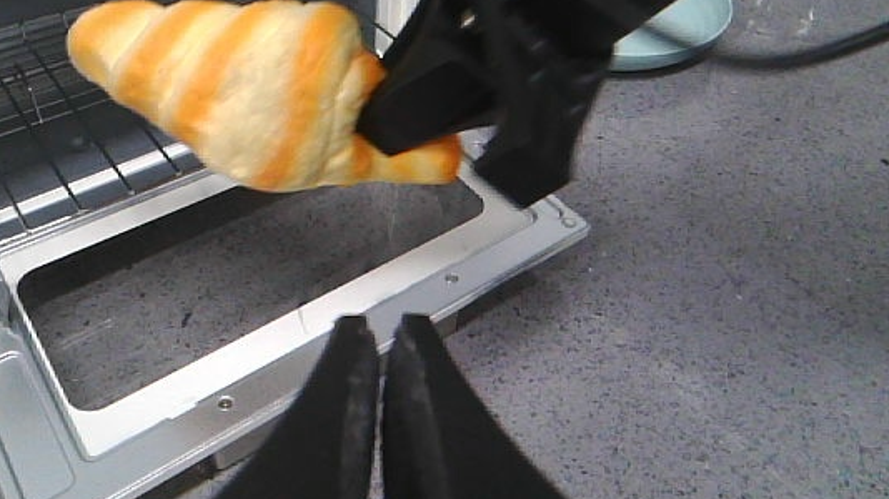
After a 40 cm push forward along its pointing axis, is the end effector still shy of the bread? no
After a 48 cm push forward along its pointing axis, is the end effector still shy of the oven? no
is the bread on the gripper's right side no
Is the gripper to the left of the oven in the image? no
